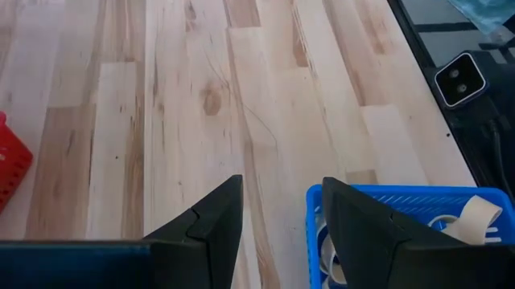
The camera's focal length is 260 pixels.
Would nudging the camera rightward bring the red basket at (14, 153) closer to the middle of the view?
No

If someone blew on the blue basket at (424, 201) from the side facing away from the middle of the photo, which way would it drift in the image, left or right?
Left

